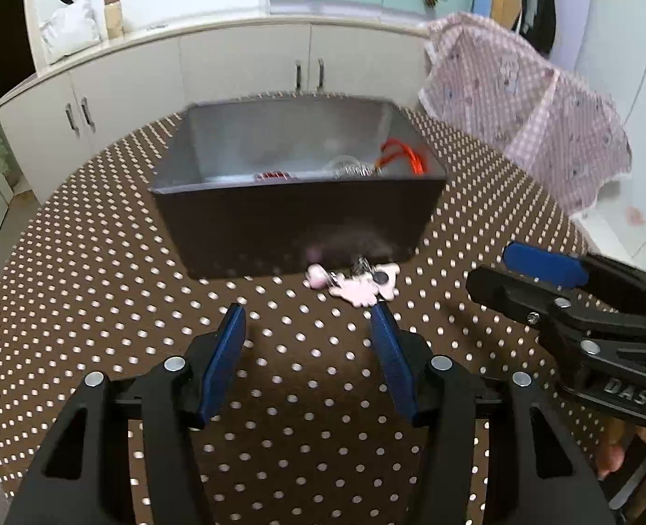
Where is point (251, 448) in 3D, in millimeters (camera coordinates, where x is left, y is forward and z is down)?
(30, 106, 84)

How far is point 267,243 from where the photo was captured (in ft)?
0.456

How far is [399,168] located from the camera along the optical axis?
6.82 inches

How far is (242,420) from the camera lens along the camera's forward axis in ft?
0.373

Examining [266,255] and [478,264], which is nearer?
[266,255]

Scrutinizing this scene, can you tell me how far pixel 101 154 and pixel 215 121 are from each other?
0.580 feet

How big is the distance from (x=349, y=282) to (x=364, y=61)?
2.730 feet

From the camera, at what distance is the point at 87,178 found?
0.200 meters

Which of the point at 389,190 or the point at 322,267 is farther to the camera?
the point at 322,267

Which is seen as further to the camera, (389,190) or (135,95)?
(135,95)

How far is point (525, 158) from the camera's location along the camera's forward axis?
1.723 ft

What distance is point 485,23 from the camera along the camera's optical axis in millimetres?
592

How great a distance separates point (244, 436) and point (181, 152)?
154mm

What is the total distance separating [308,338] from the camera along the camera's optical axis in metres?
0.142

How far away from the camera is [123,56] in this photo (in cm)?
49.0

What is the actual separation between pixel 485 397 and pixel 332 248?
10.6cm

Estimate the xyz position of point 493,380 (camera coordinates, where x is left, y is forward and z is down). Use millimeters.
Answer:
(-52, 72, 37)

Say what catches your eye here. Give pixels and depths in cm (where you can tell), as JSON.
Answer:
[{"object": "dark box", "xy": [302, 223], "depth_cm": 13.3}, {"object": "dotted desk", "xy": [121, 275], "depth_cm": 15.1}, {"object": "orange cord", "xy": [404, 156]}, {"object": "pink trinket", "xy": [360, 284], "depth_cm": 15.5}]
